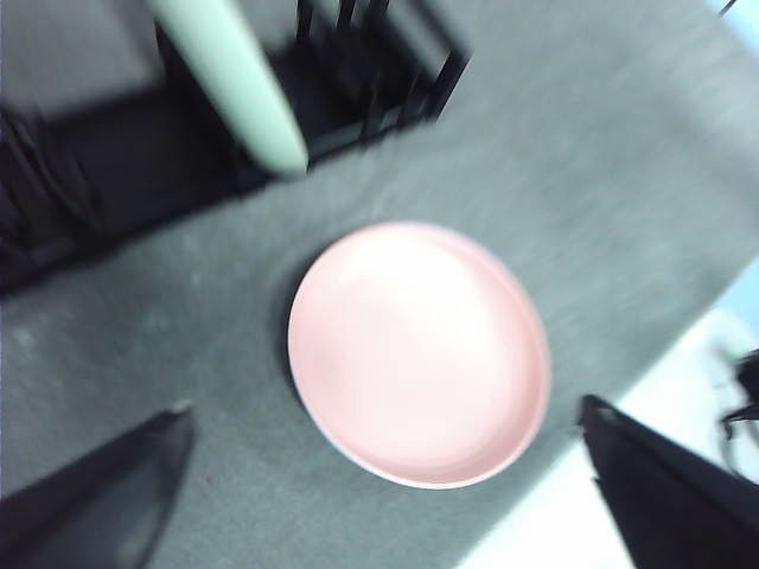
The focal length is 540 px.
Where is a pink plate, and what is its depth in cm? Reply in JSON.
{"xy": [418, 351], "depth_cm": 42.2}
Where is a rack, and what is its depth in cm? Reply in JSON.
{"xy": [120, 165], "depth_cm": 41.6}
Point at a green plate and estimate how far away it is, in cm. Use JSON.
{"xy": [236, 77], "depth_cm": 28.6}
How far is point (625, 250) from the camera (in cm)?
53.4
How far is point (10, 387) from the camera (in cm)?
34.0
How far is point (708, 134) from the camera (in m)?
0.647
